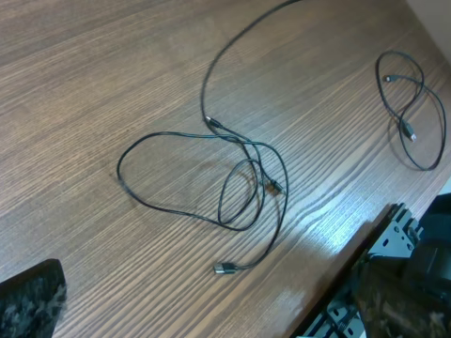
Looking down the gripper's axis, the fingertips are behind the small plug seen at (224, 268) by 24 centimeters.
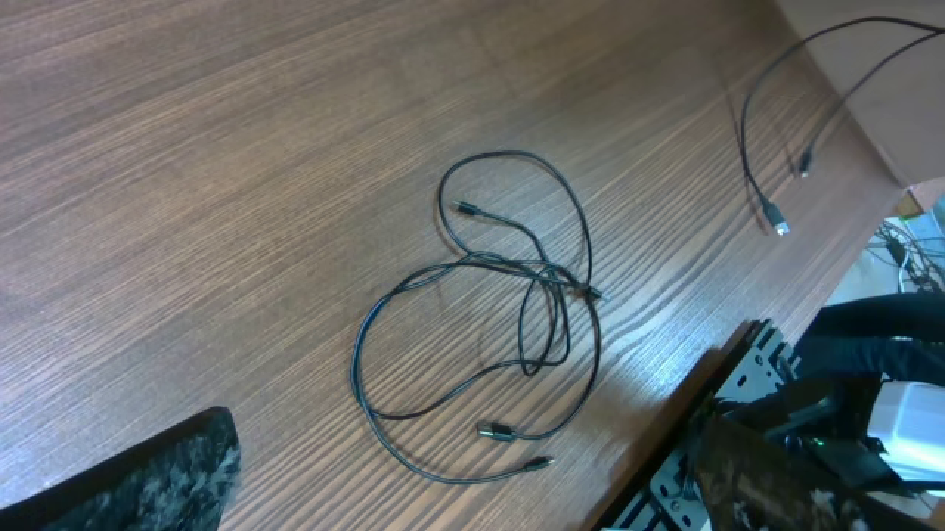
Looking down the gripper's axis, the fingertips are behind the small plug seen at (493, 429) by 23 centimeters.
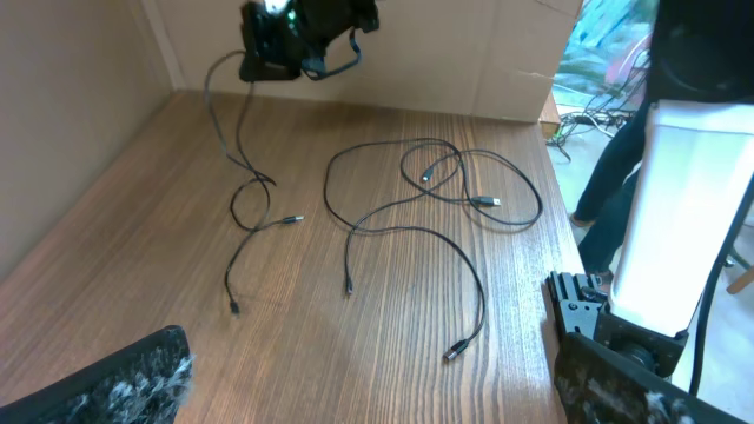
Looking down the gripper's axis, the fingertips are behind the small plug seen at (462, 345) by 27 centimeters.
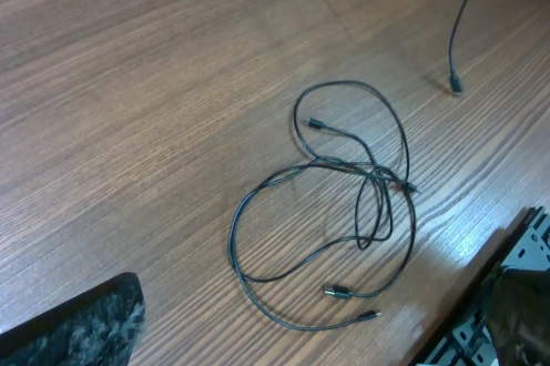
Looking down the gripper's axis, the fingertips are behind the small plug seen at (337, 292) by 23 centimeters.
